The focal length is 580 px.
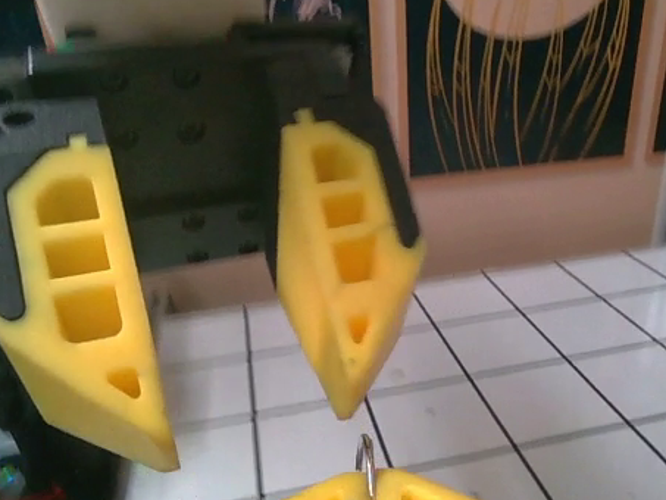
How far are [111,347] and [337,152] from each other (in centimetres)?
6.4

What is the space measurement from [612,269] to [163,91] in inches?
27.36

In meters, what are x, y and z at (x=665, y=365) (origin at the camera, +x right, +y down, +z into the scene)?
(0.312, 0.108, 0.522)

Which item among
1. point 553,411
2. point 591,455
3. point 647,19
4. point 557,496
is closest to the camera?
point 557,496

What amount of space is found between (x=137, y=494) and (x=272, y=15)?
0.504 metres

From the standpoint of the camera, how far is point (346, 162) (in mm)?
135

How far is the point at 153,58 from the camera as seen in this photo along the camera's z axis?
0.448ft

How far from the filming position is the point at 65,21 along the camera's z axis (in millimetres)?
140

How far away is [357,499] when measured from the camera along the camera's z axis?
0.253 ft

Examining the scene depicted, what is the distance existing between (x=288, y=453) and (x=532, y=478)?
189mm

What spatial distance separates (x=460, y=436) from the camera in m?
0.459

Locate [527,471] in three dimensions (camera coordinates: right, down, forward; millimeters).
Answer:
(145, 165, 417)

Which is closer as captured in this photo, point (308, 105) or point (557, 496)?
point (308, 105)

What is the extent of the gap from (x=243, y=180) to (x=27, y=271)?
70 mm

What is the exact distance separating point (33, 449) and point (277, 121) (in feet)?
1.237

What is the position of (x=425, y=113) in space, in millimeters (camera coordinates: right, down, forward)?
(116, -168, 728)

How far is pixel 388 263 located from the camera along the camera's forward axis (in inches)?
4.85

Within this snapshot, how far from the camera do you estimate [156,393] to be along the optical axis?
4.08 inches

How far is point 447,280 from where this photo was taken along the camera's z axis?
72.3 centimetres

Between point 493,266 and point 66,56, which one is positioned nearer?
point 66,56

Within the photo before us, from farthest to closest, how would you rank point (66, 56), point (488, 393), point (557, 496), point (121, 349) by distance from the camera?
point (488, 393), point (557, 496), point (66, 56), point (121, 349)

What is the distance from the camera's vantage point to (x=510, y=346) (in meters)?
0.573

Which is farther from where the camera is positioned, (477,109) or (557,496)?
(477,109)
